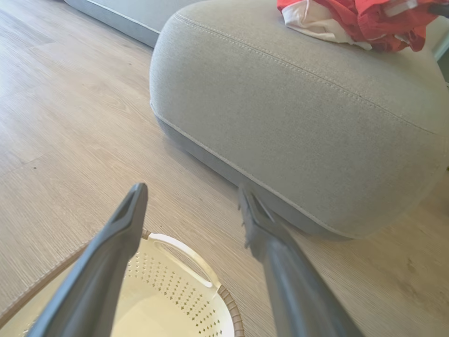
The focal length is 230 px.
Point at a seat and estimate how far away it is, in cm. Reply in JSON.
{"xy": [300, 126], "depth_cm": 37.3}
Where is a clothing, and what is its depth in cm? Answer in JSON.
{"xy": [365, 21], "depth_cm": 33.9}
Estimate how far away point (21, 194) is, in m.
0.494
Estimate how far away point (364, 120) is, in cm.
32.7
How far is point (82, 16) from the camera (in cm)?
124.3
